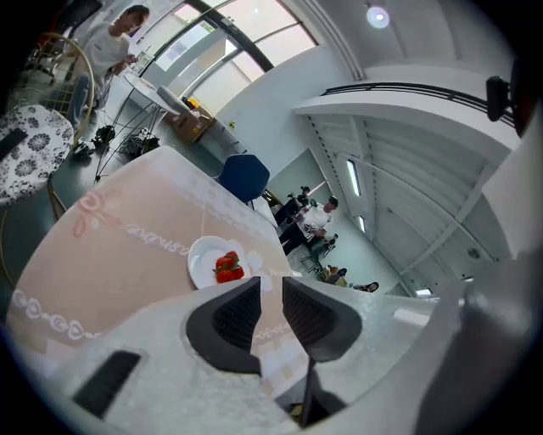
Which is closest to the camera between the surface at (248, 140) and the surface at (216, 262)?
the surface at (216, 262)
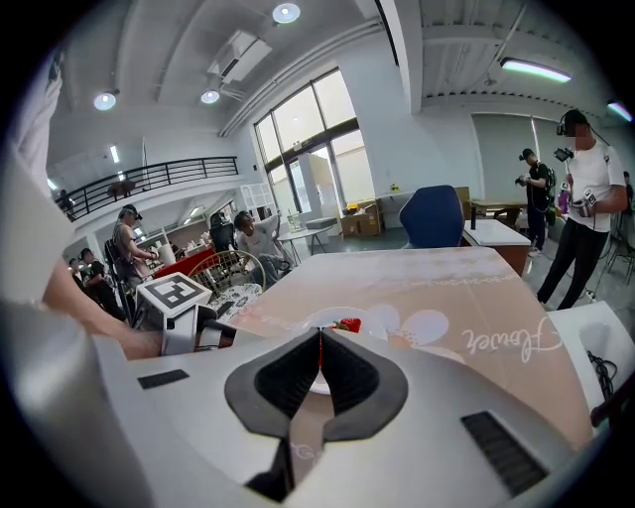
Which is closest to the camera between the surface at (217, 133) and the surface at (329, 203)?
the surface at (329, 203)
